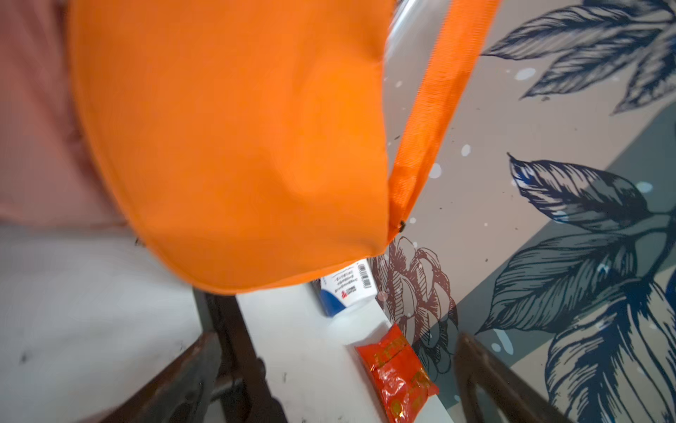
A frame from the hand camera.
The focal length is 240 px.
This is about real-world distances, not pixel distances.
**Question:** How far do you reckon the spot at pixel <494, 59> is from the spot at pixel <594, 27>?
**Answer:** Looks like 3.8 inches.

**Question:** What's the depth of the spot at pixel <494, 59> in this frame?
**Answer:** Depth: 13.2 inches.

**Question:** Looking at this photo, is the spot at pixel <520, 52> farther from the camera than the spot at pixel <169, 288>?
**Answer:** Yes.

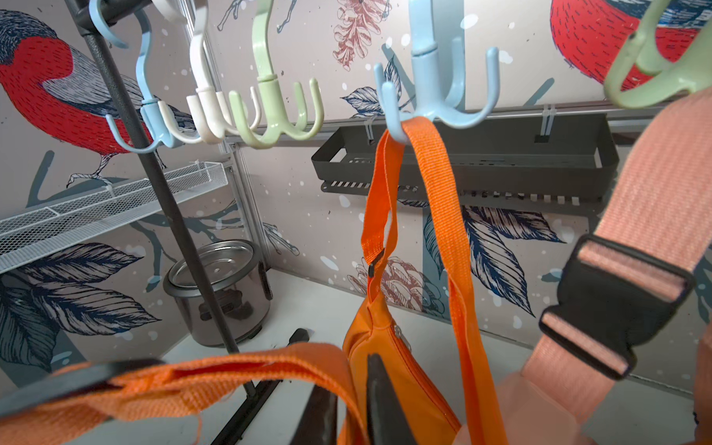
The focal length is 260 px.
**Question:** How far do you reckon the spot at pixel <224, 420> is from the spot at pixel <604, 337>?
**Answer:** Looks like 22.5 inches.

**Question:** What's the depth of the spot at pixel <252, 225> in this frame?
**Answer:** Depth: 33.9 inches.

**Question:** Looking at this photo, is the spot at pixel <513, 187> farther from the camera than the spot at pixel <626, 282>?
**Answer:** Yes.

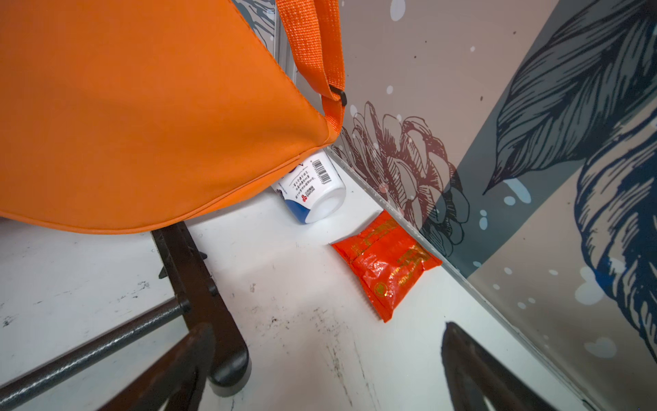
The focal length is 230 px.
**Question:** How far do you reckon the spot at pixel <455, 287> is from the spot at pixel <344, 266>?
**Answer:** Looks like 4.9 inches.

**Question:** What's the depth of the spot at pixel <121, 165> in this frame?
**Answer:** Depth: 5.3 inches.

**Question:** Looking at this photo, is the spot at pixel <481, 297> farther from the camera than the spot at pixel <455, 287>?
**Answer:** Yes.

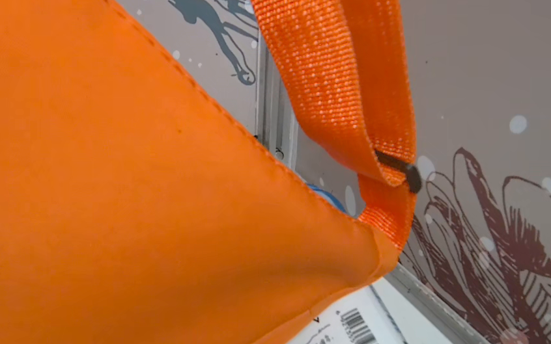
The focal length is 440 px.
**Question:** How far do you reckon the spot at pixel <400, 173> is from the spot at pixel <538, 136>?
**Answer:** Looks like 5.8 inches.

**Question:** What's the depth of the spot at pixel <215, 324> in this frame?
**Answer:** Depth: 5.8 inches.

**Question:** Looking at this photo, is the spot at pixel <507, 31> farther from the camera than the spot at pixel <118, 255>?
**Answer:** Yes.

